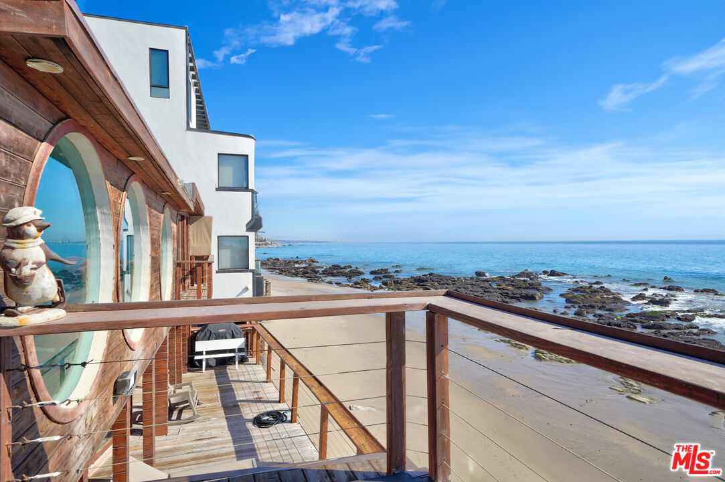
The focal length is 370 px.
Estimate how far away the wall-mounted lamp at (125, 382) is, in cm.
353.5
